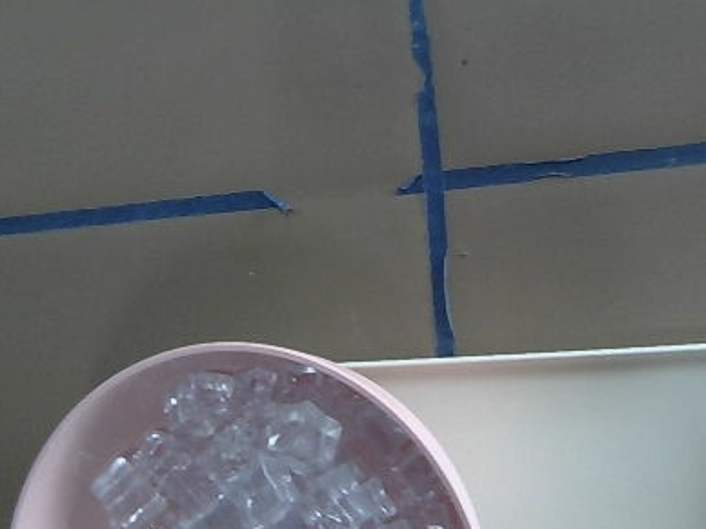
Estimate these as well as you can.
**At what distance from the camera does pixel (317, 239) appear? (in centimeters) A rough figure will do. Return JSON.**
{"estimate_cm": 44}

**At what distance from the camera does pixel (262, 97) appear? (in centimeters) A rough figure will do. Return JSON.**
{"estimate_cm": 44}

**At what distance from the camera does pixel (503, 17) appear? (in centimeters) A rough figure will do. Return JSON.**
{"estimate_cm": 40}

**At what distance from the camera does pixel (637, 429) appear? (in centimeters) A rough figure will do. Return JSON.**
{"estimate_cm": 38}

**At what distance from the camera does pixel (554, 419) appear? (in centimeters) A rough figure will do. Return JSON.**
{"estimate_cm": 40}

